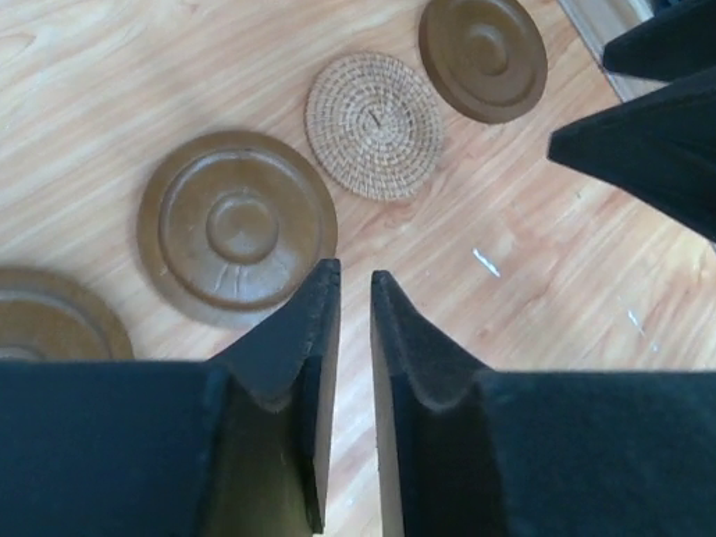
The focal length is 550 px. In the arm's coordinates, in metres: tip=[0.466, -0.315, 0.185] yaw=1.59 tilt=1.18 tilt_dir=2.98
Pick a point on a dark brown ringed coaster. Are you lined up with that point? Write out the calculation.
Dark brown ringed coaster: pixel (0, 313)
Going straight down, the gripper lands at: (239, 314)
Offset right in the picture ≈ -0.111 m
Offset up in the picture ≈ -0.007 m
Picture right, in the arm's axes = (cos(yaw), sin(yaw)) = (cos(1.59), sin(1.59)) = (-0.019, 1.000)
Picture up, in the arm's axes = (-sin(yaw), cos(yaw)) = (-1.000, -0.019)
Move = offset right × picture right + offset up × picture up = -0.111 × (-0.019, 1.000) + (-0.007) × (-1.000, -0.019) = (0.009, -0.111) m
New position = tip + move = (0.466, -0.315) + (0.009, -0.111) = (0.475, -0.426) m
Distance to move = √(0.009² + (-0.111)²) = 0.111 m
Lined up (within 0.02 m)? 0.111 ≥ 0.02, so no
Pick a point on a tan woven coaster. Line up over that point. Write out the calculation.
Tan woven coaster: pixel (373, 123)
Going straight down, the gripper lands at: (239, 314)
Offset right in the picture ≈ 0.074 m
Offset up in the picture ≈ 0.124 m
Picture right, in the arm's axes = (cos(yaw), sin(yaw)) = (cos(1.59), sin(1.59)) = (-0.019, 1.000)
Picture up, in the arm's axes = (-sin(yaw), cos(yaw)) = (-1.000, -0.019)
Move = offset right × picture right + offset up × picture up = 0.074 × (-0.019, 1.000) + 0.124 × (-1.000, -0.019) = (-0.125, 0.072) m
New position = tip + move = (0.466, -0.315) + (-0.125, 0.072) = (0.341, -0.243) m
Distance to move = √((-0.125)² + 0.072²) = 0.144 m
Lined up already (within 0.02 m)? 0.144 ≥ 0.02, so no
